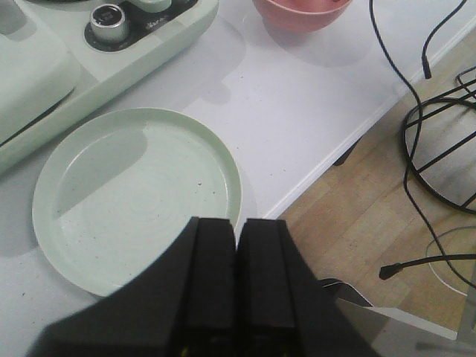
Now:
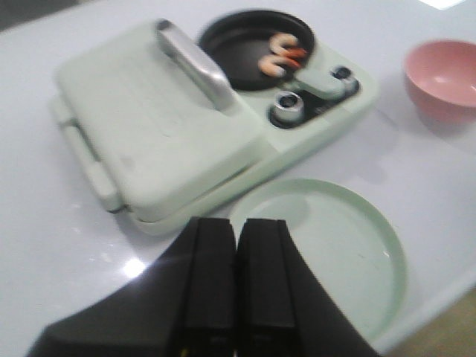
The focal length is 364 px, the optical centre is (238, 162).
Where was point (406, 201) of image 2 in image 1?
[248, 122]
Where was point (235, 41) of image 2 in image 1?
out of view
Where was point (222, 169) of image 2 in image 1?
[17, 111]
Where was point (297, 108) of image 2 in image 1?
[118, 24]
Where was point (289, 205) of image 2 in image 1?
[125, 140]
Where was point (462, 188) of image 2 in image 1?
[301, 103]
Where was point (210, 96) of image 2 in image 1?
out of view
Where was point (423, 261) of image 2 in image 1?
[261, 182]
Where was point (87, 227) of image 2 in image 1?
out of view
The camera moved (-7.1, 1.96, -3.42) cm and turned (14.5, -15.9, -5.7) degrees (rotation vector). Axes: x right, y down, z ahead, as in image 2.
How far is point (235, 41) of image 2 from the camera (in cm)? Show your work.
Same point in image 1: out of view, so can't triangulate
Estimated depth: about 56.1 cm
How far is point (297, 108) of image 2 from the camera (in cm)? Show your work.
Same point in image 1: (118, 24)
Lens distortion: small
With the camera's turn undone = (118, 24) rotated by (-14.5, 15.9, 5.7) degrees = (236, 121)
Disparity in x = 236 - 297 = -61 px
Pixels from centre = 236 - 238 = -2 px
Depth = (focal length * move right - pixels from centre * move ahead) / disparity = (364 * (-7.1) - (-2) * (-3.42)) / (-61) = (-2584.4 - 6.84) / (-61) = -2591.24 / (-61) = 42.5 cm
